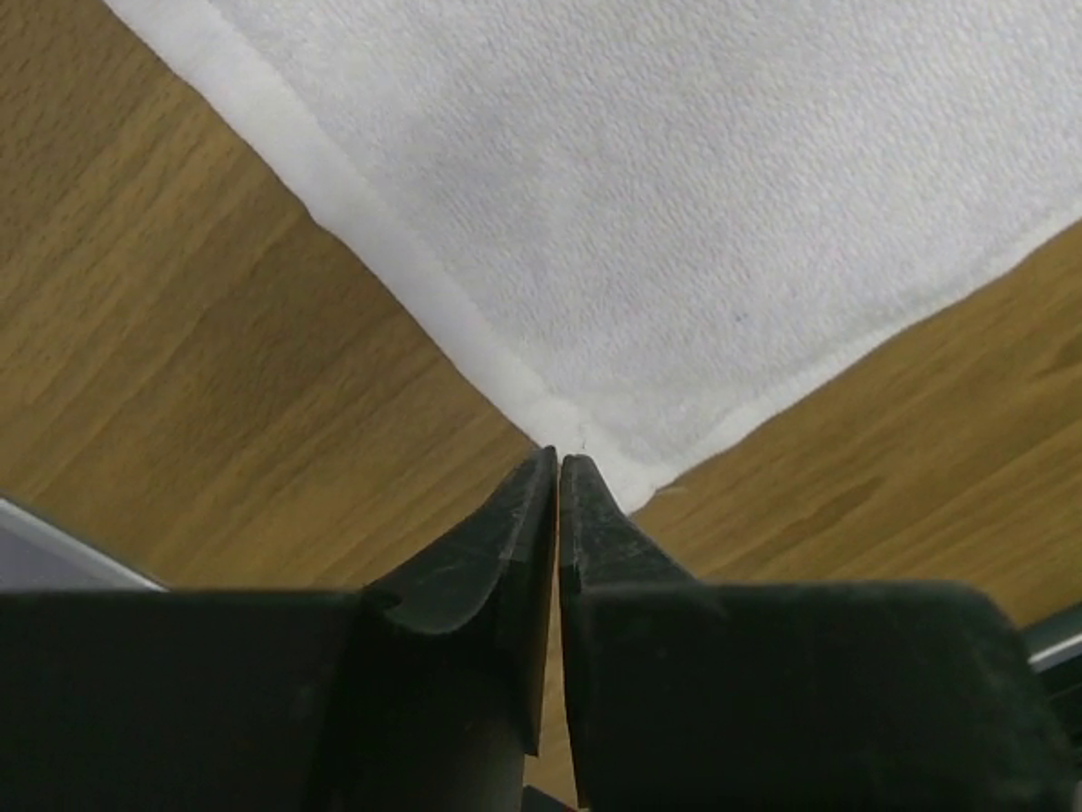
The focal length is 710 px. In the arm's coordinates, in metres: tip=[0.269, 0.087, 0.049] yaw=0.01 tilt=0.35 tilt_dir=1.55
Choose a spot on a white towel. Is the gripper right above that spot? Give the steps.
White towel: pixel (659, 177)
Where the gripper would land: (561, 373)
Offset right in the picture: about 0.022 m
Offset up in the picture: about 0.050 m
Picture right, in the arm's axes = (cos(yaw), sin(yaw)) = (cos(0.01), sin(0.01)) = (1.000, 0.010)
Picture up, in the arm's axes = (-sin(yaw), cos(yaw)) = (-0.010, 1.000)
Move = offset right * picture right + offset up * picture up = 0.022 * (1.000, 0.010) + 0.050 * (-0.010, 1.000) = (0.021, 0.050) m
Goal = tip + move = (0.269, 0.087) + (0.021, 0.050) = (0.290, 0.137) m
Length of the move = sqrt(0.021^2 + 0.050^2) = 0.054 m
Lined up (within 0.02 m)? 0.054 >= 0.02, so no
